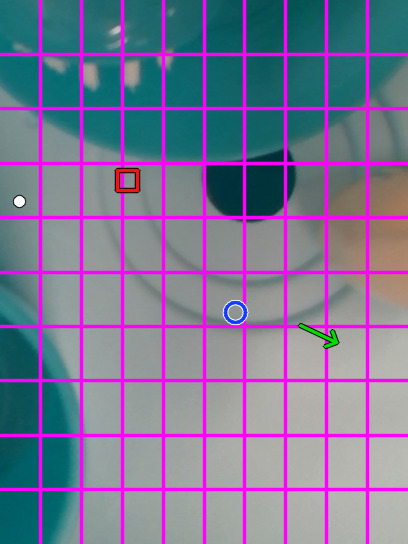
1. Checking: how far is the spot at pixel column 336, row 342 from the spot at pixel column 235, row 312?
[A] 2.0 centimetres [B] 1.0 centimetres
[A]
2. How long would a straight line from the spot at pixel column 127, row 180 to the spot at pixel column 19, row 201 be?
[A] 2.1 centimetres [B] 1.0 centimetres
[A]
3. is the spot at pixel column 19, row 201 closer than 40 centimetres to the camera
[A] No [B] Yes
[B]
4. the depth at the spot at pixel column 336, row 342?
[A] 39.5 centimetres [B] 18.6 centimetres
[B]
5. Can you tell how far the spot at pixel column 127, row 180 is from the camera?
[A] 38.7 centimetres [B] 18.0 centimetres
[B]
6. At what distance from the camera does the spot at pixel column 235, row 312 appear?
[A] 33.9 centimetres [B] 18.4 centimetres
[B]
